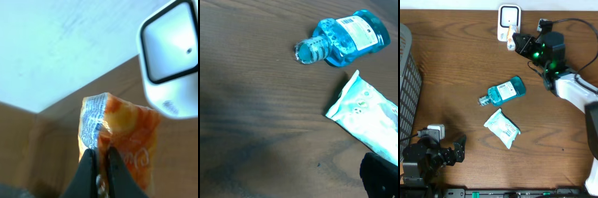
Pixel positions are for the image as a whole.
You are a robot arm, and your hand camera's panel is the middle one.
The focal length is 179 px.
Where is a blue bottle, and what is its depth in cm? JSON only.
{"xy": [345, 40], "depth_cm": 24.3}
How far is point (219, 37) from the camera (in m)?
0.221
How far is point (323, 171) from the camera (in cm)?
19.2
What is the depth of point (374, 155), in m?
0.087
